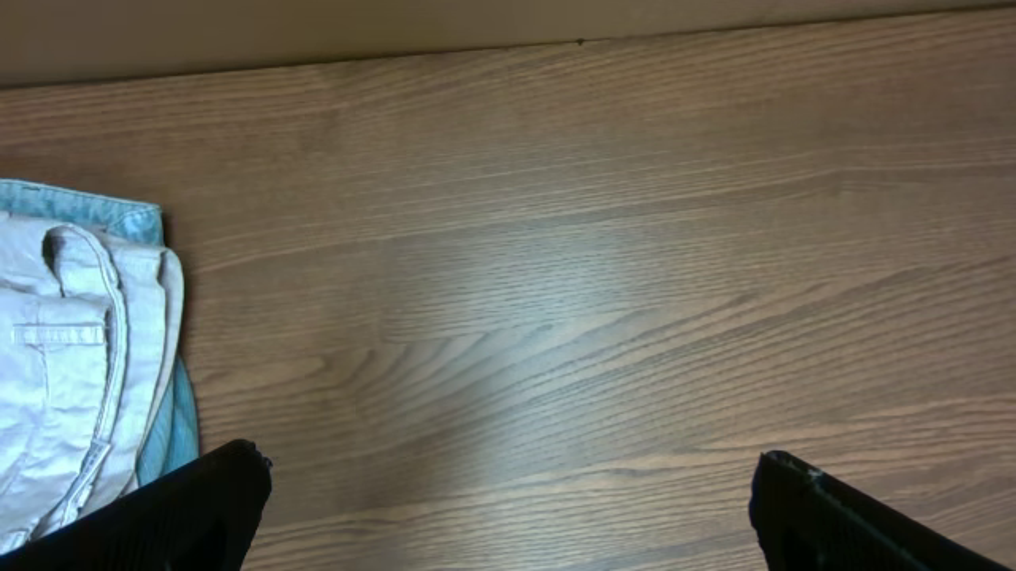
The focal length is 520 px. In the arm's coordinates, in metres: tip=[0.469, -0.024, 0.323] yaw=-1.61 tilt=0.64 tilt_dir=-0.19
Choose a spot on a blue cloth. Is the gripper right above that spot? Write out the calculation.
Blue cloth: pixel (129, 219)
Where the gripper would land: (459, 400)
Error right in the image ≈ -0.243 m
Error up in the image ≈ 0.127 m
Image right, in the arm's axes = (cos(yaw), sin(yaw)) = (cos(-1.61), sin(-1.61)) = (-0.039, -0.999)
Image up, in the arm's axes = (-sin(yaw), cos(yaw)) = (0.999, -0.039)
Move = error right × image right + error up × image up = -0.243 × (-0.039, -0.999) + 0.127 × (0.999, -0.039) = (0.136, 0.238) m
Target = tip + move = (0.469, -0.024) + (0.136, 0.238) = (0.605, 0.214) m
Length of the move = √(0.136² + 0.238²) = 0.274 m
Lined up (within 0.02 m)? 0.274 ≥ 0.02, so no
